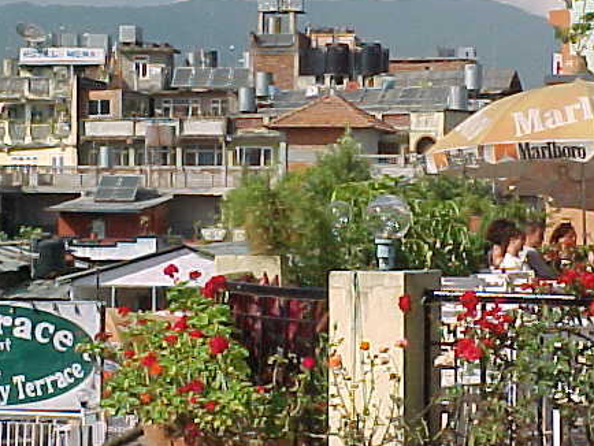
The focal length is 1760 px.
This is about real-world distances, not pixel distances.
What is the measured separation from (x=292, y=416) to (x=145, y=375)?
1005 mm

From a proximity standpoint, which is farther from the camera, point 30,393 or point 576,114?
point 30,393

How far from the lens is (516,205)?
32354mm

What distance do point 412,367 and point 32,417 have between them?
12.4 m

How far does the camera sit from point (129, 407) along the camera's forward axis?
1031cm

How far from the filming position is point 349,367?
9507 millimetres

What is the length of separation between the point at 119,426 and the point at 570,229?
238 inches

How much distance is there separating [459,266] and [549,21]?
19147mm

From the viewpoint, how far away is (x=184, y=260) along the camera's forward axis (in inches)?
1182

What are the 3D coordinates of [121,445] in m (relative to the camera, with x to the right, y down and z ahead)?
(-1.21, 1.53, 12.10)

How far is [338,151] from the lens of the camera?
4924 cm

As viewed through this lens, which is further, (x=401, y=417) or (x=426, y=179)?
(x=426, y=179)

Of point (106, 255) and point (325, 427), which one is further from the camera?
point (106, 255)

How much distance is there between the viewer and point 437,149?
570 inches

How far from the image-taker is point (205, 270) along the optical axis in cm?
2800

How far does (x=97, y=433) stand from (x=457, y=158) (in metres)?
7.45

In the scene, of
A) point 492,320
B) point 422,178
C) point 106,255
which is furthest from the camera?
point 106,255

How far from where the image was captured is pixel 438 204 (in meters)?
24.8

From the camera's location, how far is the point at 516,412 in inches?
355

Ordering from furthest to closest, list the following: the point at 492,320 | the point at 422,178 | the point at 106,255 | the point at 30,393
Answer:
the point at 106,255 > the point at 422,178 > the point at 30,393 > the point at 492,320

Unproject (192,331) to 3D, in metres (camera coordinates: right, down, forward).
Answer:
(-0.61, 0.64, 10.34)

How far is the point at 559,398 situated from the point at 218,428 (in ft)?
6.31

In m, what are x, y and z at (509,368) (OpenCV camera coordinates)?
(1.08, 0.74, 8.93)
